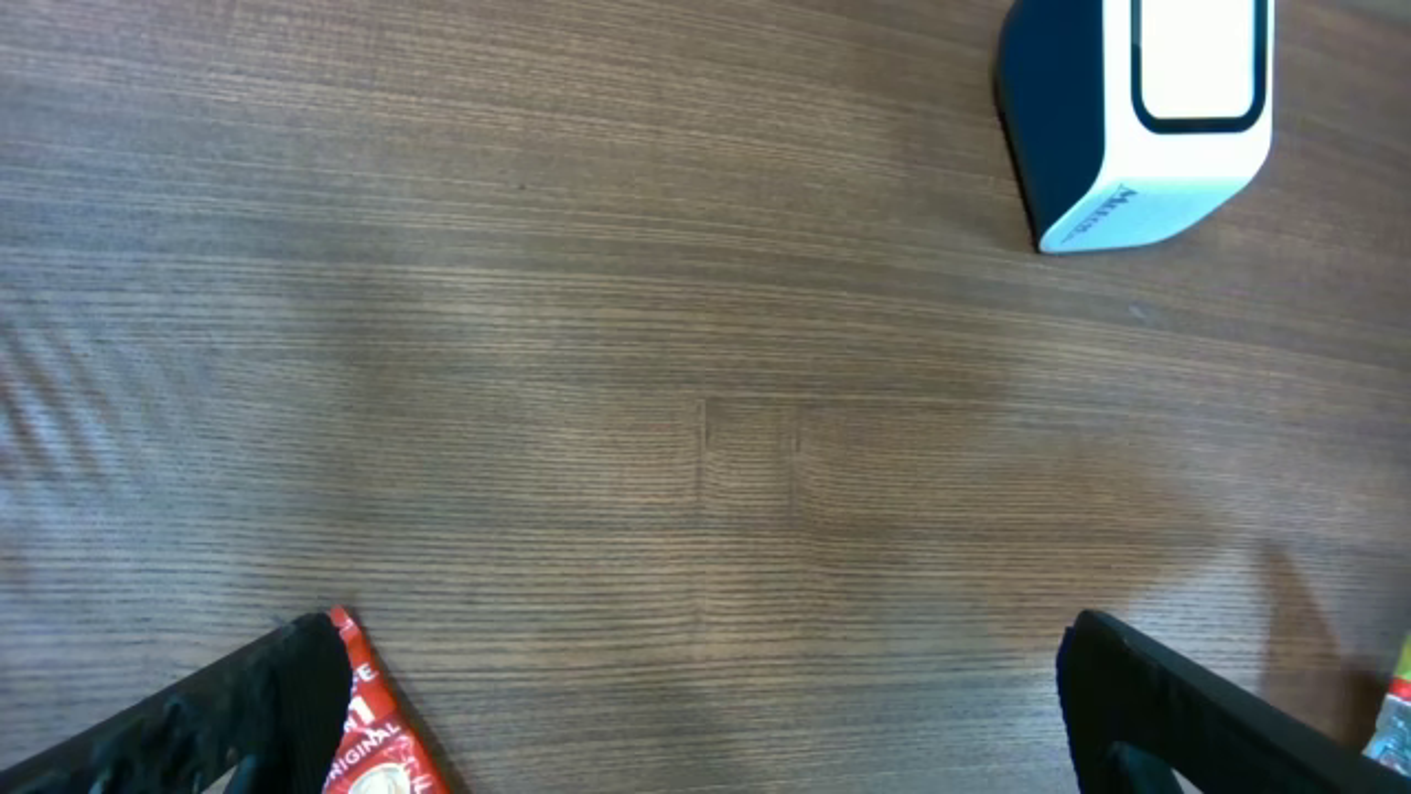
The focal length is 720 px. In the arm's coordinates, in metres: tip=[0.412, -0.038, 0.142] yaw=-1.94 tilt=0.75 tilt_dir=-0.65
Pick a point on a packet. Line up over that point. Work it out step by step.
Packet: pixel (380, 759)
Where the gripper would land: (586, 612)
Error right in the picture ≈ -0.058 m
Error up in the picture ≈ -0.041 m
Picture right, in the arm's axes = (cos(yaw), sin(yaw)) = (cos(-1.94), sin(-1.94)) = (-0.361, -0.933)
Picture up, in the arm's axes = (-sin(yaw), cos(yaw)) = (0.933, -0.361)
Move = error right × picture right + error up × picture up = -0.058 × (-0.361, -0.933) + (-0.041) × (0.933, -0.361) = (-0.017, 0.069) m
Goal = tip + move = (0.412, -0.038) + (-0.017, 0.069) = (0.395, 0.031) m
Length of the move = √((-0.017)² + 0.069²) = 0.071 m
Lined up before moving (within 0.02 m)? 0.071 ≥ 0.02, so no
